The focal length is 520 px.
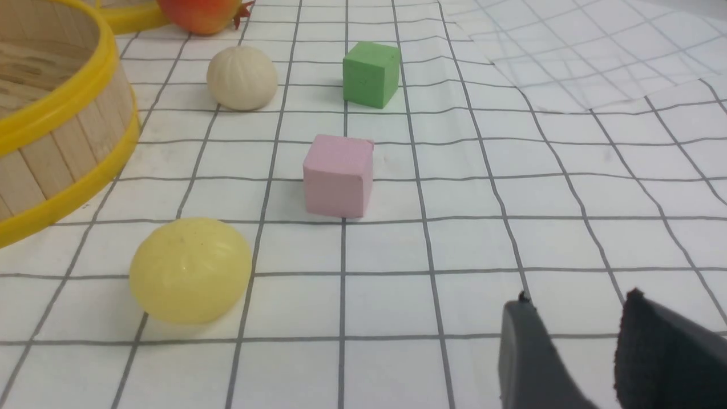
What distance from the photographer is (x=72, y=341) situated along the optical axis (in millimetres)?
245

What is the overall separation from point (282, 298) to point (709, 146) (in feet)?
1.033

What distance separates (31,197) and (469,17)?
41.6cm

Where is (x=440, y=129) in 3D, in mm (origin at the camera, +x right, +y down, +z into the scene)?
(56, -55, 380)

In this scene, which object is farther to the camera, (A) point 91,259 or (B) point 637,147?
(B) point 637,147

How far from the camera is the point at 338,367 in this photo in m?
0.235

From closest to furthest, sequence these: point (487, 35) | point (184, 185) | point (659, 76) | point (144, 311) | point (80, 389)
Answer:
point (80, 389) → point (144, 311) → point (184, 185) → point (659, 76) → point (487, 35)

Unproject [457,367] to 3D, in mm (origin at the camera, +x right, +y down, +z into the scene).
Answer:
(43, 75, 236)

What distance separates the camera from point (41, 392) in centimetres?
22.6

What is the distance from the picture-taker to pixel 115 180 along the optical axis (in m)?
0.334

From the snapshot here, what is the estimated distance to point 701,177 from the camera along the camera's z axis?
33.9 centimetres

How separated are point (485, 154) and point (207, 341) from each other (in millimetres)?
217

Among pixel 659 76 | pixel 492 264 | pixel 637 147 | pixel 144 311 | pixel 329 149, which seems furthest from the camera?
pixel 659 76

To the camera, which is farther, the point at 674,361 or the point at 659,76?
the point at 659,76

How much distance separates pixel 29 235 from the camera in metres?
0.297

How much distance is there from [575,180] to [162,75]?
1.084 ft

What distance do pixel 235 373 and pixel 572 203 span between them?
0.220m

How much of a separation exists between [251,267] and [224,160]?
0.099 m

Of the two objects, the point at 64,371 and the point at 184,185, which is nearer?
the point at 64,371

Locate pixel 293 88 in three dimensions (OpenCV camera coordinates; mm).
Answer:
(-56, -93, 421)

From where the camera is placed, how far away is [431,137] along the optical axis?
37.1 cm

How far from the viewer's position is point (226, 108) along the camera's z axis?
39.6 cm

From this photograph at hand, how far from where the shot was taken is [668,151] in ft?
1.181
